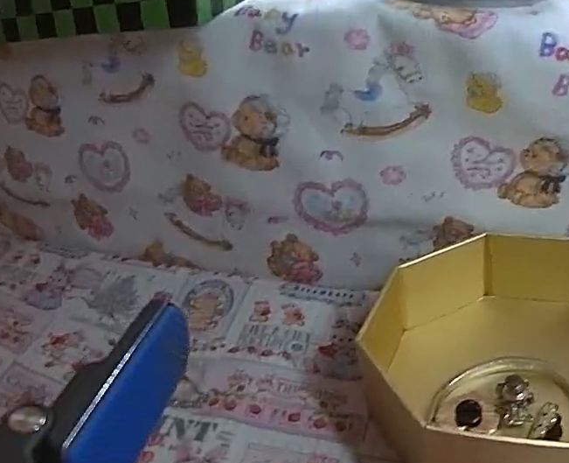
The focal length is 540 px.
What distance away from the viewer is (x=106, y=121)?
0.275m

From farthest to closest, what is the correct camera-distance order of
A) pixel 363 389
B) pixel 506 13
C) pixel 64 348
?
1. pixel 64 348
2. pixel 363 389
3. pixel 506 13

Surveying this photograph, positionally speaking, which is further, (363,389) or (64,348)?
(64,348)

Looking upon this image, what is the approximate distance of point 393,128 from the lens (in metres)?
0.228

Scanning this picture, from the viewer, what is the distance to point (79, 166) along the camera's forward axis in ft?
0.978

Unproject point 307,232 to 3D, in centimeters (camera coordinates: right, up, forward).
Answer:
(1.1, 0.0, 27.0)

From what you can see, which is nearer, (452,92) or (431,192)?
(452,92)

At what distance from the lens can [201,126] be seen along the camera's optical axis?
0.837 feet

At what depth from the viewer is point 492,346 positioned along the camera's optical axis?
0.227m

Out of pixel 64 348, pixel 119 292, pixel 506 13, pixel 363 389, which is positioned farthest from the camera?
pixel 119 292

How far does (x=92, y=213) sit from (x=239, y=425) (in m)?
0.168

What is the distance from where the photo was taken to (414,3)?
204 millimetres

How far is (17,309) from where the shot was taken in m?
0.280

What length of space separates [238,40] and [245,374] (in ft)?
0.483

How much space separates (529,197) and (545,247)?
0.083 feet

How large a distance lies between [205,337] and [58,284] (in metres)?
0.106

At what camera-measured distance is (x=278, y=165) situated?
0.254 m

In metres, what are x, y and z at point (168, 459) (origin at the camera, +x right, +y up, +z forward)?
(-0.050, -0.091, 0.199)

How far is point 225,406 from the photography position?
0.723ft

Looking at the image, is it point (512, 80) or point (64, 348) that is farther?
point (64, 348)

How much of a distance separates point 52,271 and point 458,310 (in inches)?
9.30

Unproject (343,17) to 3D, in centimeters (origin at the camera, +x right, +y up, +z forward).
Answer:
(2.3, 8.8, 20.8)

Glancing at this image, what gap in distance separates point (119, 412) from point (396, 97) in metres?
0.176
